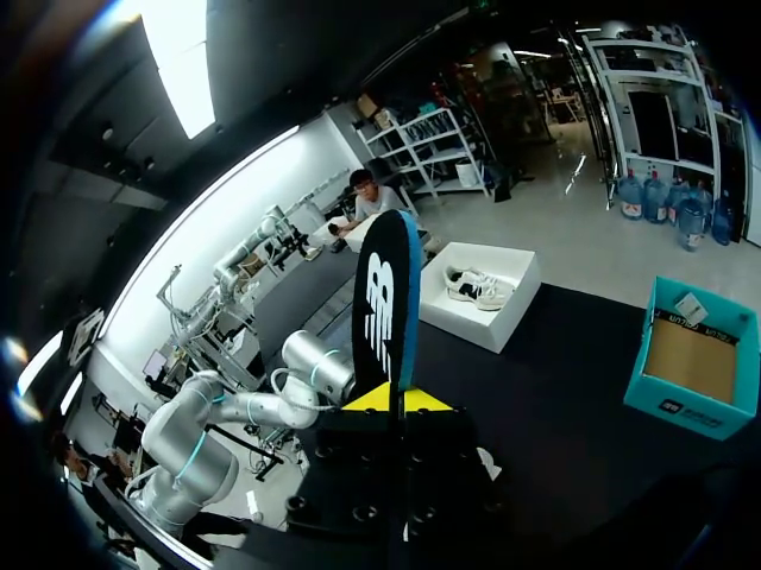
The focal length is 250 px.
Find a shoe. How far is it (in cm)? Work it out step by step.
Location: (473, 285)
Endpoints: (471, 301), (482, 272)
Size in pixels = sqrt((482 - 471)**2 + (301 - 272)**2) = 31 px
Real size ~ 10.7 cm
Depth = focal length * real size / size in pixels = 250 * 10.7 / 31 = 86.3 cm
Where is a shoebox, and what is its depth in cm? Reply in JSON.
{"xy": [488, 329], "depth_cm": 60.5}
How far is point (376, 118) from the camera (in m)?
3.879
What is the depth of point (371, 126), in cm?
429.2
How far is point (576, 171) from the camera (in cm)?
267.5
